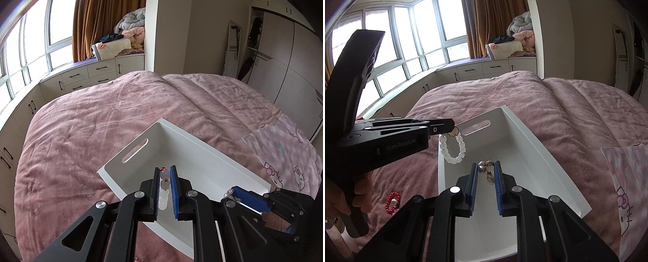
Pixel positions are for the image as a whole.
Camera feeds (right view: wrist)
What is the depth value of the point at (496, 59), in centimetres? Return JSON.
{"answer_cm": 138.2}
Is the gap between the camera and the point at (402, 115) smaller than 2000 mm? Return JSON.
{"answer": true}
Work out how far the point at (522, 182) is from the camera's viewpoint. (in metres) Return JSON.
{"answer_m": 0.247}
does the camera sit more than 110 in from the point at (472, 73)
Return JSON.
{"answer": false}
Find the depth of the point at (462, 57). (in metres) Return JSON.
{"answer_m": 1.980}
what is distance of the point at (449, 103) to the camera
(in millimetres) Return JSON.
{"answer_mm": 601}
